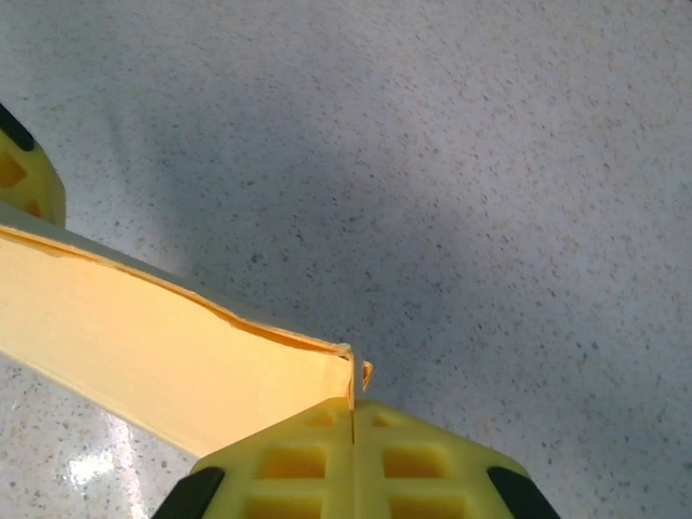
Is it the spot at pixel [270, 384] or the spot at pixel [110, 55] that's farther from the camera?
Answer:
spot at pixel [110, 55]
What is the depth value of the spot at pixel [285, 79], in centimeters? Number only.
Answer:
36.4
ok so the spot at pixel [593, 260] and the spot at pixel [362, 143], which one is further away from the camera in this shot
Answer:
spot at pixel [362, 143]
